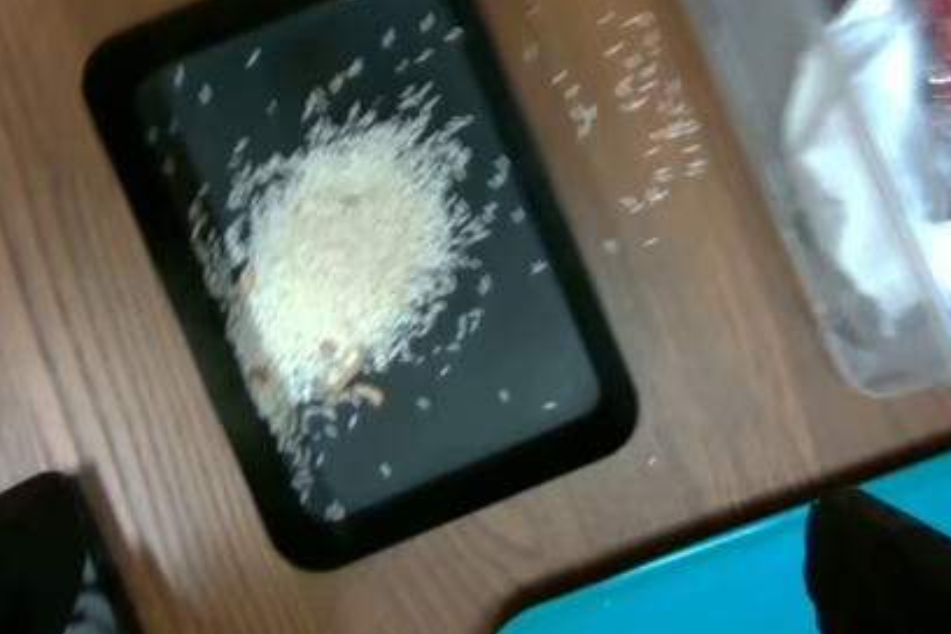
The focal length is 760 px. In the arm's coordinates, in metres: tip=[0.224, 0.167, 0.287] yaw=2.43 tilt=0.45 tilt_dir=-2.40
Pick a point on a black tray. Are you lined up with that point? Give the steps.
Black tray: at (485, 425)
Where the gripper would land: (416, 309)
Offset right in the picture: about 0.036 m
Offset up in the picture: about -0.060 m
Picture right, in the arm's axes = (cos(yaw), sin(yaw)) = (cos(2.43), sin(2.43)) = (-0.757, 0.653)
Picture up, in the arm's axes = (-sin(yaw), cos(yaw)) = (-0.653, -0.757)
Move = offset right * picture right + offset up * picture up = 0.036 * (-0.757, 0.653) + (-0.060) * (-0.653, -0.757) = (0.012, 0.069) m
New position = tip + move = (0.224, 0.167) + (0.012, 0.069) = (0.236, 0.236) m
Length of the move = sqrt(0.012^2 + 0.069^2) = 0.070 m
Lined up (within 0.02 m)? 0.070 >= 0.02, so no
